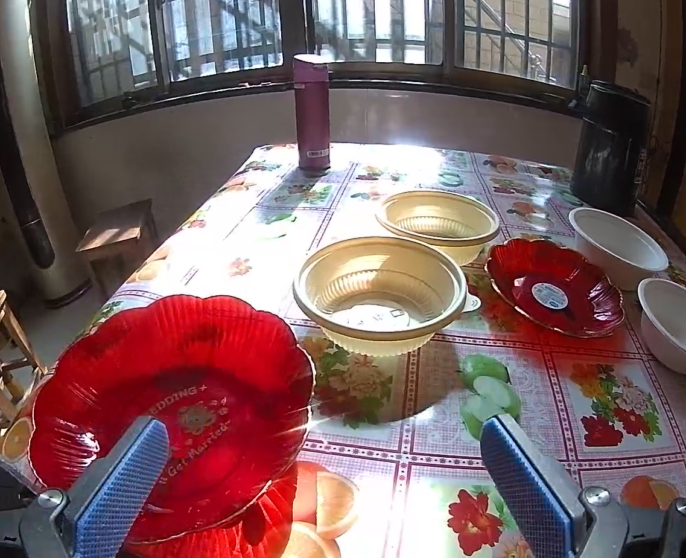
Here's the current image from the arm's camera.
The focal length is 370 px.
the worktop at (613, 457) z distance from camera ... 19.1 centimetres.
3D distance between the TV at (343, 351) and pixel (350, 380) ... Not visible.
